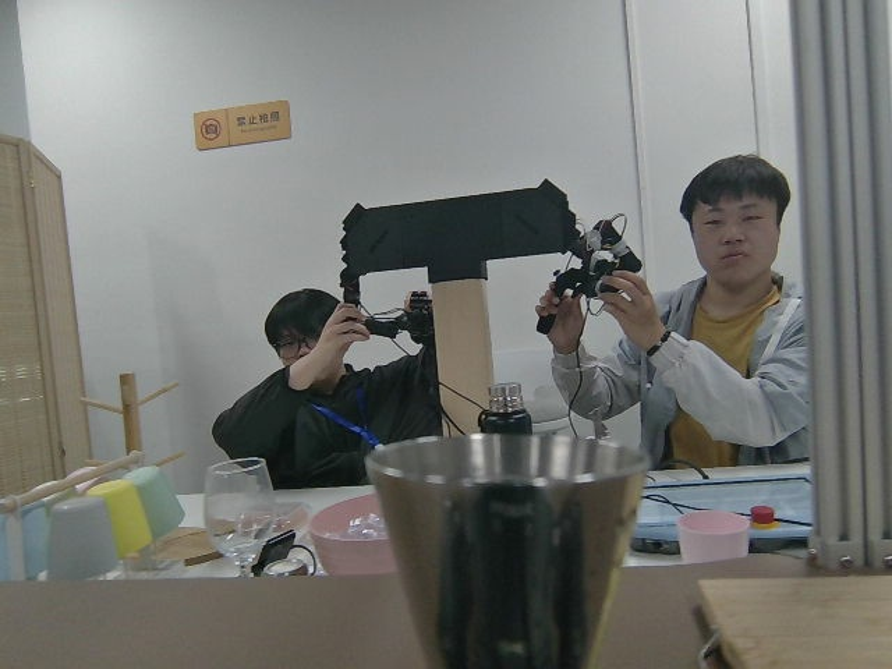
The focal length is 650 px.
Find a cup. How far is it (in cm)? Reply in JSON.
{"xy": [714, 535], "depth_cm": 68.6}
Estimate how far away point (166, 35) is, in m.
2.589
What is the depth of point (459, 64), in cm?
244.8
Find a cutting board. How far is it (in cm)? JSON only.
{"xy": [816, 620], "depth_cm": 41.9}
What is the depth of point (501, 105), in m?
2.437
